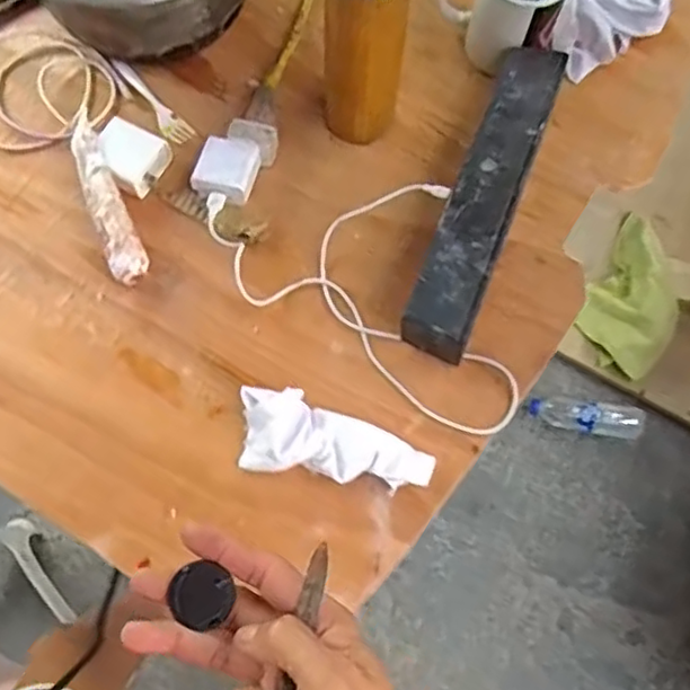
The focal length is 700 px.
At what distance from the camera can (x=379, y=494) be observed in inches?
22.24

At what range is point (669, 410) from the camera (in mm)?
1369

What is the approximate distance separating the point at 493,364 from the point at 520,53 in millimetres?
297

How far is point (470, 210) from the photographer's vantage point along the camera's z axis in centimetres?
59.7

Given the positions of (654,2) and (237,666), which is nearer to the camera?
(237,666)

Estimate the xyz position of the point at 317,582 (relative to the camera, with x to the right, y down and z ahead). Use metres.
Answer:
(-0.013, 0.109, 0.319)

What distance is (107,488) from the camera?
0.567 metres

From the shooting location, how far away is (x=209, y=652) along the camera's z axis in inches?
13.11

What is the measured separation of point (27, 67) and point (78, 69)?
50 mm

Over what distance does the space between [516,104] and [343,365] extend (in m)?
0.280

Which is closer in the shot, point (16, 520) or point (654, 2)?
point (654, 2)

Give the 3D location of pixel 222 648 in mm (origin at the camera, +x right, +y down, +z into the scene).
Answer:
(-58, 145, 334)

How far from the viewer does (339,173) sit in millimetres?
676

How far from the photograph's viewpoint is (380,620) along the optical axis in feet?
4.014

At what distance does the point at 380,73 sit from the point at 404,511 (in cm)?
36.9

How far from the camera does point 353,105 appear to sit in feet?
2.045

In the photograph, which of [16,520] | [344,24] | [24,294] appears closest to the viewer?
[344,24]

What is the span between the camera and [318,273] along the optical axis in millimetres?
633

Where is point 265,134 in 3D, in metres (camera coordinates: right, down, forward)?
(-0.073, -0.194, 0.644)

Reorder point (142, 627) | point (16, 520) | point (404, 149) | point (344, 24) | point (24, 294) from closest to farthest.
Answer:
point (142, 627) < point (344, 24) < point (24, 294) < point (404, 149) < point (16, 520)

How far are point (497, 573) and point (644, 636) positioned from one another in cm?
29.1

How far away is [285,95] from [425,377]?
317mm

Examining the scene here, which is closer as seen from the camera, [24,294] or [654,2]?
[24,294]
